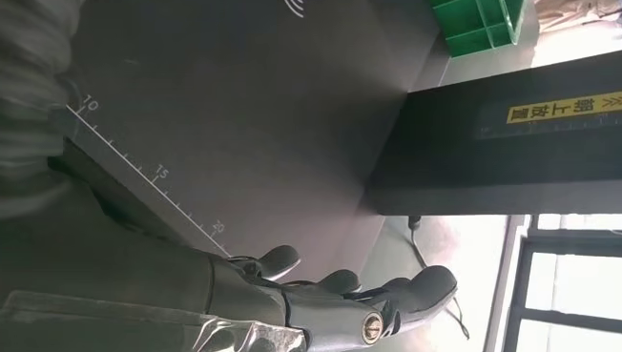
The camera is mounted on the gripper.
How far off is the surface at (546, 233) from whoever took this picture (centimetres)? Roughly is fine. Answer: 256 centimetres
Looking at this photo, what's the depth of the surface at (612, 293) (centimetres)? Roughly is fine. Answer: 225 centimetres
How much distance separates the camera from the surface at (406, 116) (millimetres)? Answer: 417 millimetres
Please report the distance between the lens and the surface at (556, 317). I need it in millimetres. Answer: 2367 millimetres
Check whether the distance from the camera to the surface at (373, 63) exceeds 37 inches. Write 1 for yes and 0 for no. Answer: 0
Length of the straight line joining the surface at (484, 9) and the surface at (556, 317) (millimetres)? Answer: 2507 millimetres
